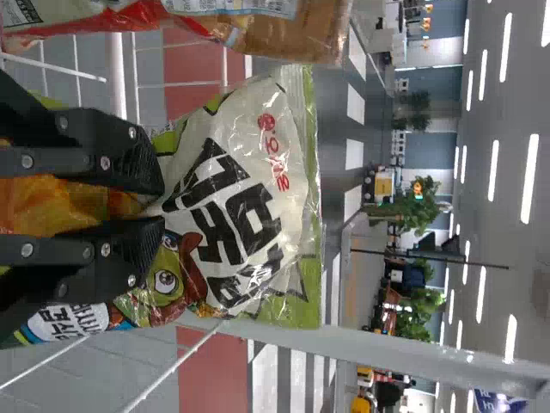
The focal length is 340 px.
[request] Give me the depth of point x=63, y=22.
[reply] Around 175 millimeters.
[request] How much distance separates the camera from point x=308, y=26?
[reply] Around 179 millimeters.
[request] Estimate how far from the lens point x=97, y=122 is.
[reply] Around 123 millimeters.
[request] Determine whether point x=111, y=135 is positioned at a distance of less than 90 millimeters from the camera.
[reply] Nope.
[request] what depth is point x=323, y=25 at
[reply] Around 177 millimeters.
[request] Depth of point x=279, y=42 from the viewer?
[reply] Around 187 millimeters.
